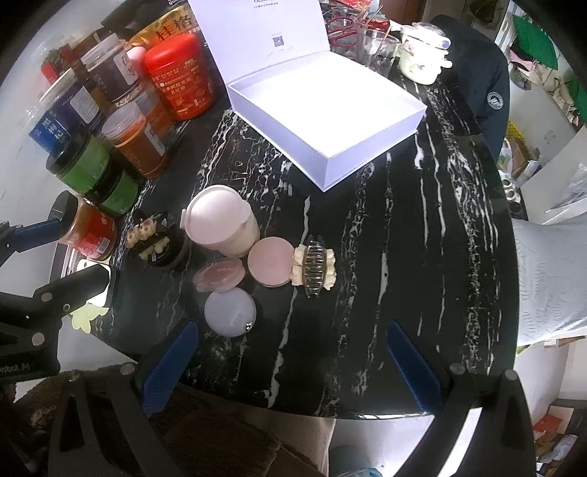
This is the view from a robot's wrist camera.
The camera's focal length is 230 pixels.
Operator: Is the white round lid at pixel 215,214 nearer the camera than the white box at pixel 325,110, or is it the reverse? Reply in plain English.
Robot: Of the white round lid at pixel 215,214 and the white box at pixel 325,110, the one in front from the camera's view is the white round lid.
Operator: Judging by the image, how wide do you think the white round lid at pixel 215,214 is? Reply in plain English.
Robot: In reality, the white round lid at pixel 215,214 is 2.3 inches wide.
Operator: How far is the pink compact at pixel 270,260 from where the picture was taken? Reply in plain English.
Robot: The range from the camera to the pink compact at pixel 270,260 is 8.9 inches.
